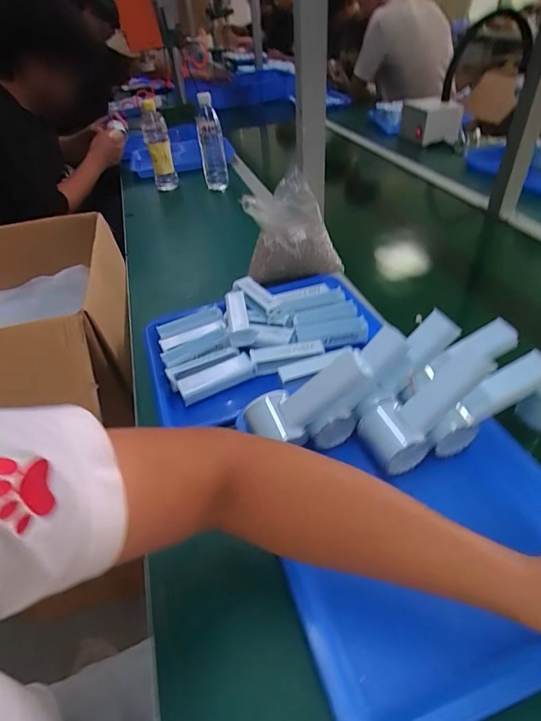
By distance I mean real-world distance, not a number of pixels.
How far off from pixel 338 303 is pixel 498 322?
227mm

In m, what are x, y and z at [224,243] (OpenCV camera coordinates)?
(-0.152, -0.389, 1.376)

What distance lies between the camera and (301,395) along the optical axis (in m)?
0.43

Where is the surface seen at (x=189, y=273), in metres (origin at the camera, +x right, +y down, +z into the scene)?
(-0.292, -0.314, 1.495)

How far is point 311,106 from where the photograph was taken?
0.65m

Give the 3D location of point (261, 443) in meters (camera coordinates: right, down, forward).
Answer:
(-0.006, 0.061, 0.300)

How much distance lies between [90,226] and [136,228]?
0.43 m

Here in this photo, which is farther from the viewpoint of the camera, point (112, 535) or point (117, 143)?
point (117, 143)

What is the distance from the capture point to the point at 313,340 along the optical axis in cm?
58.7

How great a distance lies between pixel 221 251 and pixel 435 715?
1.31 meters

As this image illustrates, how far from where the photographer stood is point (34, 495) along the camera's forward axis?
193 mm

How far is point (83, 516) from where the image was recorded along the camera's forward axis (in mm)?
208

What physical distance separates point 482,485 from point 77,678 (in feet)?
1.62

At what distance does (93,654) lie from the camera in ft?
1.64

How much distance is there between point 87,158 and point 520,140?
1.31 m

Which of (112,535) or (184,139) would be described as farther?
(184,139)

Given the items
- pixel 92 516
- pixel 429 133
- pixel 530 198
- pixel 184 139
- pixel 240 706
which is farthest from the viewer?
pixel 184 139

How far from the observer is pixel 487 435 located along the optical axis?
44.2 centimetres

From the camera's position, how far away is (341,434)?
1.503ft

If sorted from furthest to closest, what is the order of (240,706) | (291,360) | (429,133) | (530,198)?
(429,133) > (530,198) > (291,360) > (240,706)

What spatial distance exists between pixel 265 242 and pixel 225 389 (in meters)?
0.31

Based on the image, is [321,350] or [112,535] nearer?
[112,535]

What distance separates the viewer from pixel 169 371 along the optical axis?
564 mm
